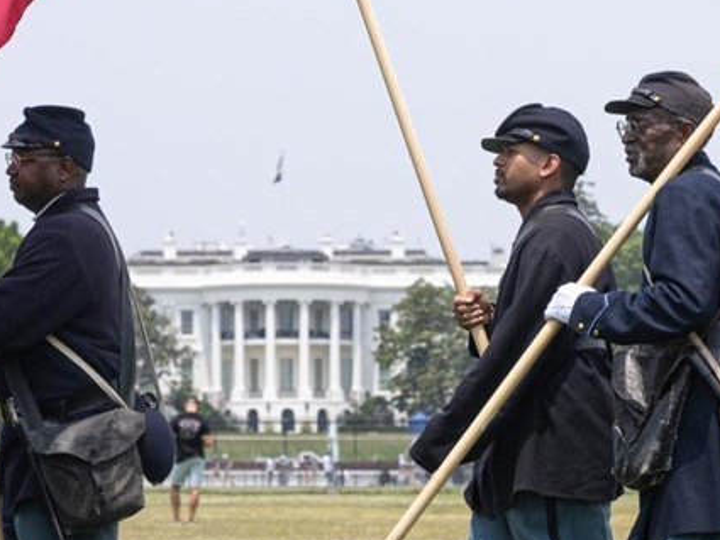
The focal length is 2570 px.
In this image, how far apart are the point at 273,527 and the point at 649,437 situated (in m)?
26.4

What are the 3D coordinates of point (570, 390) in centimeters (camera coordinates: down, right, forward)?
(40, 70, 861)

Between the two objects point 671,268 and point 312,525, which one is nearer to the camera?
point 671,268

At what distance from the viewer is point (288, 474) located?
7502 cm

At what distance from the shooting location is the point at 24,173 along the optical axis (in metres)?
8.99

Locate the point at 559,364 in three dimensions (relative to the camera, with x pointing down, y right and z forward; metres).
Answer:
(0.32, 0.67, 8.62)

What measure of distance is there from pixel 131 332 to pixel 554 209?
153 cm

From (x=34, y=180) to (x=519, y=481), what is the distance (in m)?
2.01

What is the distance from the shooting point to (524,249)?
28.5ft

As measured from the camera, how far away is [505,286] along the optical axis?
8.81 m

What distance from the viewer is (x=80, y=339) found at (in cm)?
871

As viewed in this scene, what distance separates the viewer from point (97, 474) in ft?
28.1

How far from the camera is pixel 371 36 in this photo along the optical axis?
29.6 ft

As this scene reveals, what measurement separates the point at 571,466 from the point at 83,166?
204 centimetres

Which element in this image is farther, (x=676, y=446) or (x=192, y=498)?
(x=192, y=498)

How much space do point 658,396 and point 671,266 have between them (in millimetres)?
421

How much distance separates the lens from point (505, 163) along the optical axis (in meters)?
8.98

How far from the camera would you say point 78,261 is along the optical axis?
8.69 metres

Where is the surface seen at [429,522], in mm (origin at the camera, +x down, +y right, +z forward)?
(3545, 976, 36079)

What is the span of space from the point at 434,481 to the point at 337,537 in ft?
71.6
